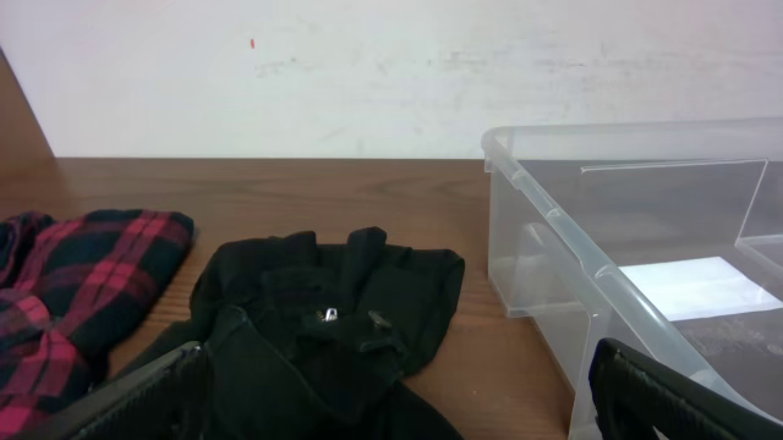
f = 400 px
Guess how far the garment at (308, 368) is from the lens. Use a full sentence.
Measured from the camera, the garment at (308, 368) is 206 mm away.
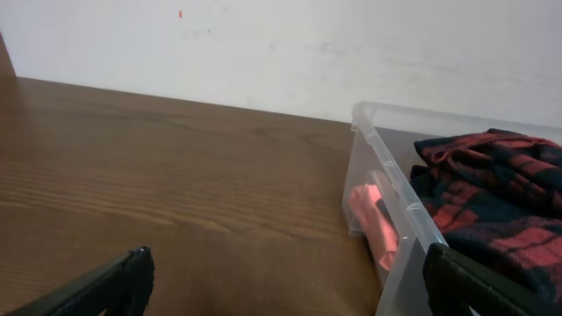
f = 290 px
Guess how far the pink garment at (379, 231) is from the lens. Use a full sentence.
Measured from the camera, the pink garment is 279 mm away.
